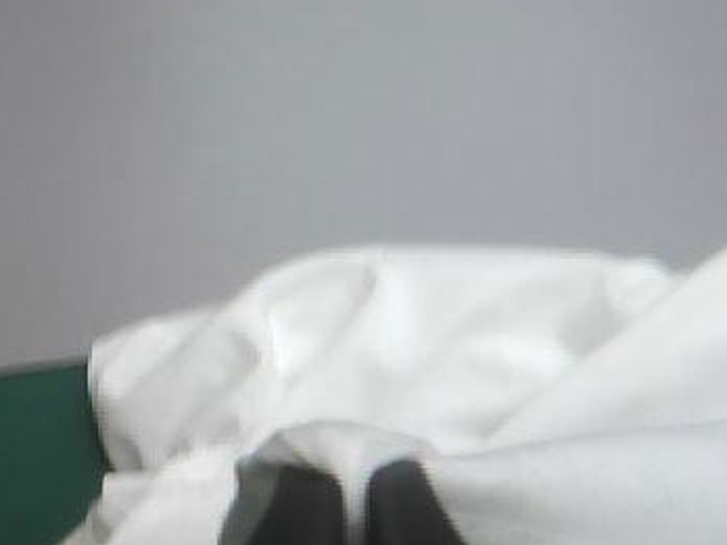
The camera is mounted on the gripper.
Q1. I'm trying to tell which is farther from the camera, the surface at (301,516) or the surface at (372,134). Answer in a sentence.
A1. Depth comparison of the surface at (301,516) and the surface at (372,134): the farther is the surface at (372,134).

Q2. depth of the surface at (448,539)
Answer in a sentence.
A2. In camera coordinates, the surface at (448,539) has a depth of 9.6 centimetres.

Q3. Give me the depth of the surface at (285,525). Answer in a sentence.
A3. Seen from the camera, the surface at (285,525) lies at a depth of 9.8 centimetres.

